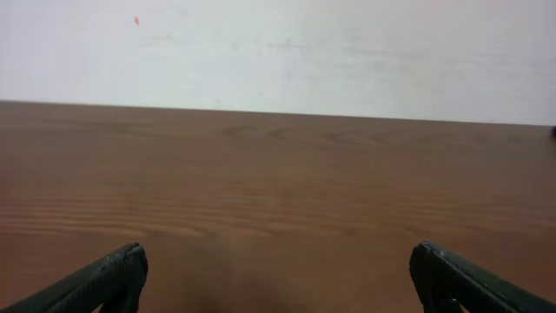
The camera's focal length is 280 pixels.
**Question:** What's the camera's distance to point (14,264) in millimeters? Answer in a sentence.
**Answer:** The photo places point (14,264) at a depth of 263 millimeters.

**Question:** For point (261,144) and point (324,232), whose distance to the camera is larger? Answer in a sentence.
**Answer:** When point (261,144) and point (324,232) are compared by camera distance, the farther is point (261,144).

**Question:** Compare the depth of point (369,256) and point (374,134); which is closer to the camera? Answer in a sentence.
**Answer:** Comparing point (369,256) with point (374,134), the nearer to the camera is point (369,256).

